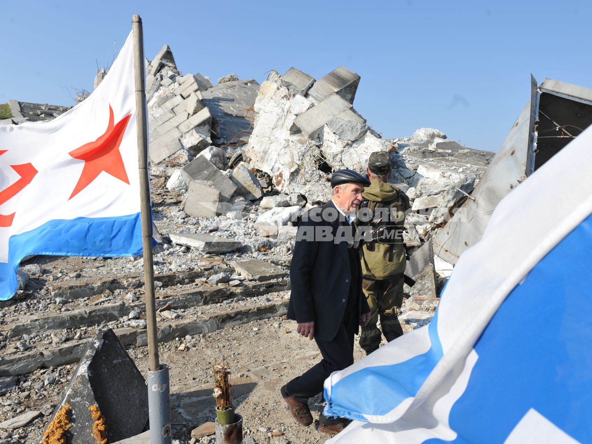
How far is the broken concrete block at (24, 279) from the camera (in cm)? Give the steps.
Endpoints: (21, 269), (21, 290)
True size ≈ 25.2 cm
Size in the image = 290 − 269 = 21 px
Focal length ≈ 440 px
Depth = focal length × true size ÷ size in the image = 440 × 25.2 ÷ 21 = 528.0 cm
